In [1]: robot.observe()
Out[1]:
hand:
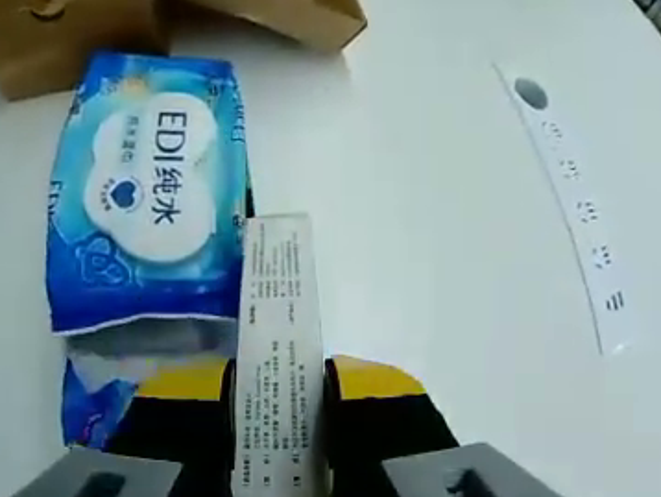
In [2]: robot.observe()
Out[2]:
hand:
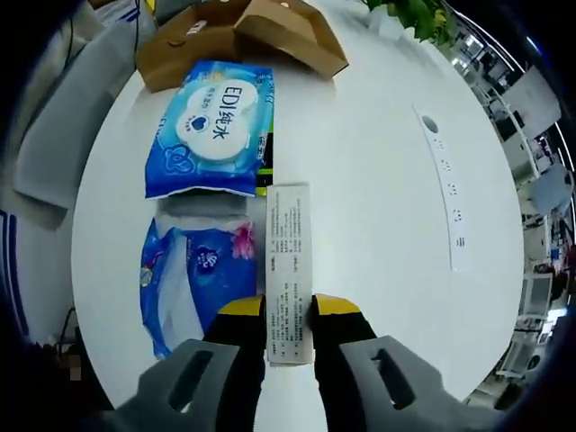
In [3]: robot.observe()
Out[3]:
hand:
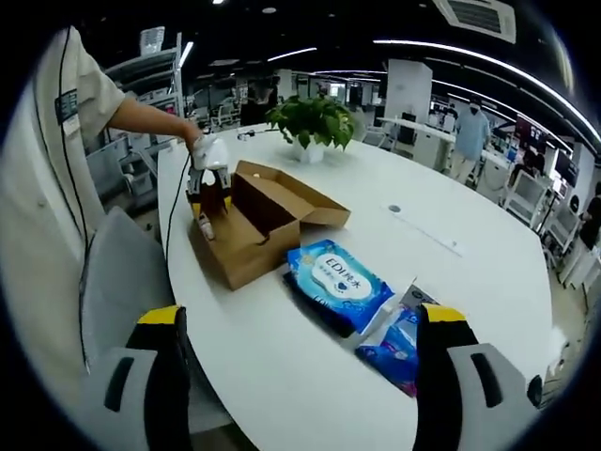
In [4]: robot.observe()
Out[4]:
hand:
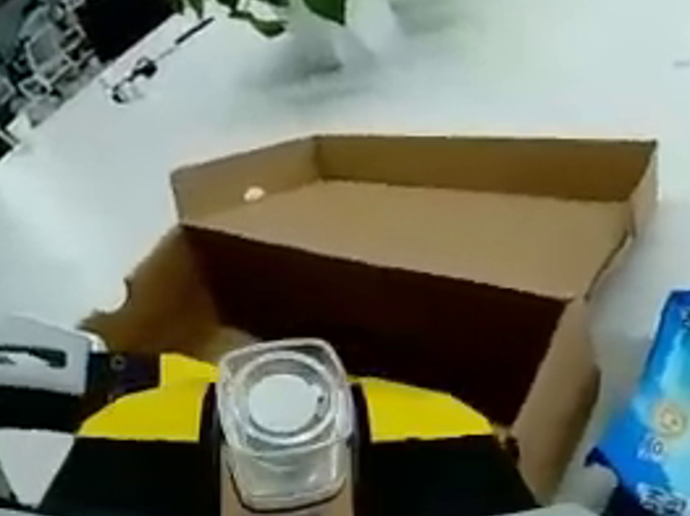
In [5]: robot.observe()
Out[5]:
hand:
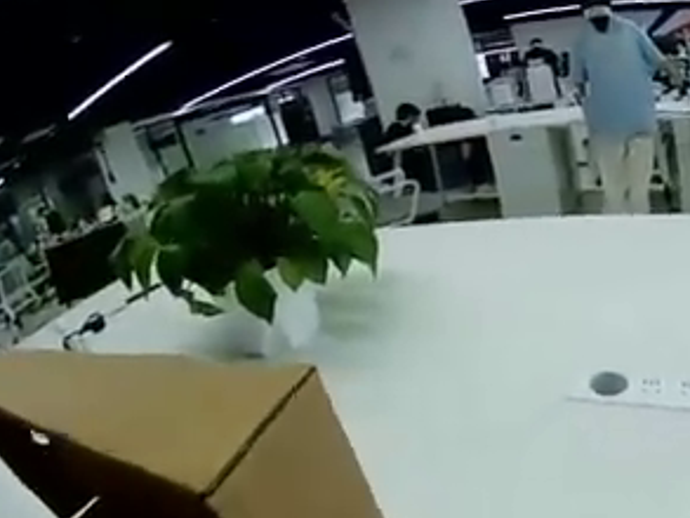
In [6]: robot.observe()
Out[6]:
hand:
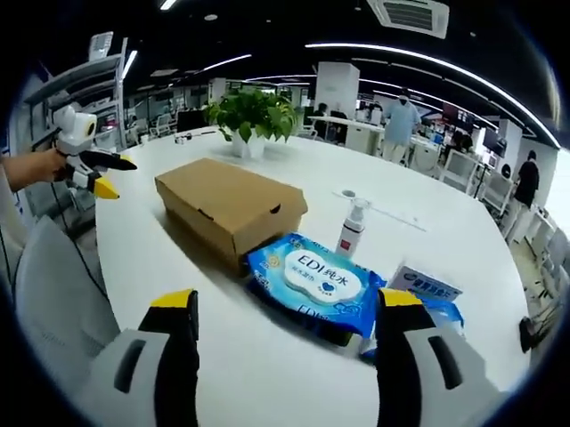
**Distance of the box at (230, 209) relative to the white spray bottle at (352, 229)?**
17.3 cm.

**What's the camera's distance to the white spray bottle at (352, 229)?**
24.9 cm.

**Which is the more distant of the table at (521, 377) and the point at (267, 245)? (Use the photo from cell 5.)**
The point at (267, 245).

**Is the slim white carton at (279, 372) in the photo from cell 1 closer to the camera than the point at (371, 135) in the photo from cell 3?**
Yes.

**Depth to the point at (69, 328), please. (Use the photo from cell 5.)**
129.8 cm.

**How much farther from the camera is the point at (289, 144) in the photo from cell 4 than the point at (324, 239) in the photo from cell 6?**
11.7 cm.

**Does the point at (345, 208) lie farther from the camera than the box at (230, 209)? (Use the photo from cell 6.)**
Yes.

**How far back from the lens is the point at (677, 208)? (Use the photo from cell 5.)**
249.9 cm.

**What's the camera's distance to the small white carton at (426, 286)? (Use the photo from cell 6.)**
19.7 cm.

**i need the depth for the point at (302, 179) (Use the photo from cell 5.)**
64.6 cm.

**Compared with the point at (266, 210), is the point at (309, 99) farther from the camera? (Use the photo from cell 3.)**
Yes.

